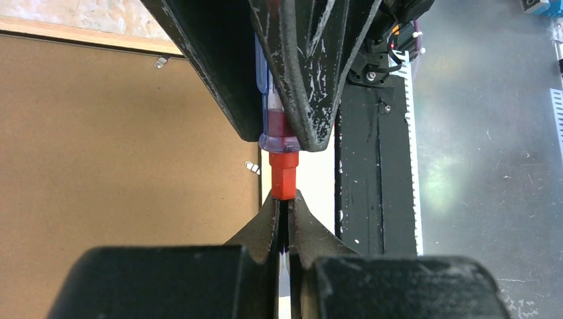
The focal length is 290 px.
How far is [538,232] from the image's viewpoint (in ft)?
1.564

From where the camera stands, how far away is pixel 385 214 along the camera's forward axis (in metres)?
0.388

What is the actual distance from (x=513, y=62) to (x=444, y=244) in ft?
1.308

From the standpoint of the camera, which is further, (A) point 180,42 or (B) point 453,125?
(B) point 453,125

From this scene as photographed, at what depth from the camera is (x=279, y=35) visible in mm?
71

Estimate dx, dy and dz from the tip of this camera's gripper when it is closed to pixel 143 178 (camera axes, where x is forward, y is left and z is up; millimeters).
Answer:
(149, 149, 0)

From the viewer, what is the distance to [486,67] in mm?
521

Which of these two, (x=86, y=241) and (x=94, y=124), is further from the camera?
(x=94, y=124)

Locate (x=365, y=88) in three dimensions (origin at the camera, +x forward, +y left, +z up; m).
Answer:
(0.422, -0.117, 0.105)

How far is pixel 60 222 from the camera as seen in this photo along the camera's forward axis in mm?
274

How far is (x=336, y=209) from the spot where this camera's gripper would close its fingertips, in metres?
0.238

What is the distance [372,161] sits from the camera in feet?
1.317

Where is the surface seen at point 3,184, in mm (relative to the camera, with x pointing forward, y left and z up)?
(266, 265, -23)

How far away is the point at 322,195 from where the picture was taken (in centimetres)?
37.1

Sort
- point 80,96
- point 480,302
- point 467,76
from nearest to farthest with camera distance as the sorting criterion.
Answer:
point 480,302, point 80,96, point 467,76

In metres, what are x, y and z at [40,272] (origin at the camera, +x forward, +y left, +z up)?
(0.262, 0.227, -0.105)

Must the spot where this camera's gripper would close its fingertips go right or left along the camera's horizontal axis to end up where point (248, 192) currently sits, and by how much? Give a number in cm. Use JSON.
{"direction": "left", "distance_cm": 4.3}

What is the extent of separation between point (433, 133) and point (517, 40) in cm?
32.7

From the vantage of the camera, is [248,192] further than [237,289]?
Yes

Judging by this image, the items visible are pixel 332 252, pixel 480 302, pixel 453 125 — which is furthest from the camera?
pixel 453 125

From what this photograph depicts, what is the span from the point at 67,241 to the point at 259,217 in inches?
10.61

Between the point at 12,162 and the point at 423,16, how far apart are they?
1.972 ft

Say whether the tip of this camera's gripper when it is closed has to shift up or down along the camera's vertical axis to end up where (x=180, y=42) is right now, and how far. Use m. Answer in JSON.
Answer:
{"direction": "up", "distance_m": 0.057}

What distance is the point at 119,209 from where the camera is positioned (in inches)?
11.30

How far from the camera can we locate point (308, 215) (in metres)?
0.107

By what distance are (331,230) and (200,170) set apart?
6.99 inches

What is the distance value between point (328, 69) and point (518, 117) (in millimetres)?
599
